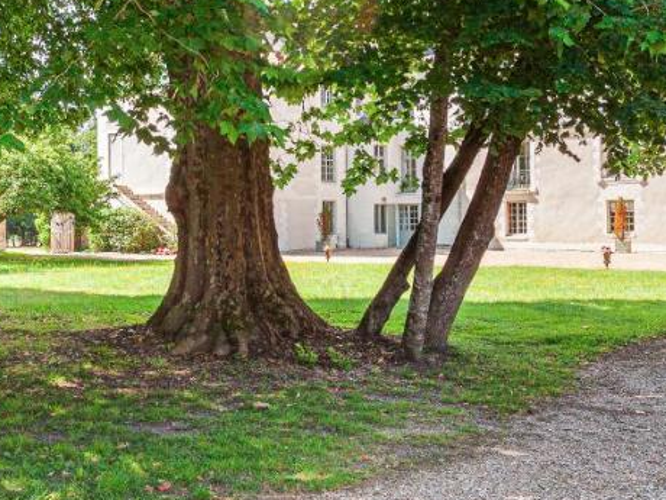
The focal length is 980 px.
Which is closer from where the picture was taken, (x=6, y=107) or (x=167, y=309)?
(x=6, y=107)

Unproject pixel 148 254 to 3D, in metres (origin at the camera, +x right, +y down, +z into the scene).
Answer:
(-7.12, 0.15, 37.01)

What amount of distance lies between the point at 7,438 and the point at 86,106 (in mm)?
2586

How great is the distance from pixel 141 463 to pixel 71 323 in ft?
27.5

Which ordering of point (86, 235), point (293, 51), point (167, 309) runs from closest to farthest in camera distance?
1. point (293, 51)
2. point (167, 309)
3. point (86, 235)

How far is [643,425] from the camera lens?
879cm

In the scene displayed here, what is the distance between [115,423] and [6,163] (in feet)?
86.6

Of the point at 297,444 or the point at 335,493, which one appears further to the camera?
the point at 297,444

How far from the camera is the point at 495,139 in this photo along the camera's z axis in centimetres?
1010

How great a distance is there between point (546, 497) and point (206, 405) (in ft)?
11.5

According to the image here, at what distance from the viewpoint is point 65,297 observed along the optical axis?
1914 cm

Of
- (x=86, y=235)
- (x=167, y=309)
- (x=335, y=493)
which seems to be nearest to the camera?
(x=335, y=493)

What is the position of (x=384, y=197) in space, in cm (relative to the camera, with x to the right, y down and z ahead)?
(237, -263, 4855)

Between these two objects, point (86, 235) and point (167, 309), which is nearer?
point (167, 309)

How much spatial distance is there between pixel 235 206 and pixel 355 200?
3526cm

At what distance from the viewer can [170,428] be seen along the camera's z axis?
26.0ft

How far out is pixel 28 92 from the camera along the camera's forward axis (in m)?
7.45

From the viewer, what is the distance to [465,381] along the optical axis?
413 inches

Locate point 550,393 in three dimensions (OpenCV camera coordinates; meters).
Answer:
(2.06, 1.36, 10.03)

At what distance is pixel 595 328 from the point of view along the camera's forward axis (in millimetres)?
15200

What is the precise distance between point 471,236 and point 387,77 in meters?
3.18

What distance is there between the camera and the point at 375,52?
923 cm

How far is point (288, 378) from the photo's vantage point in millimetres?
10356
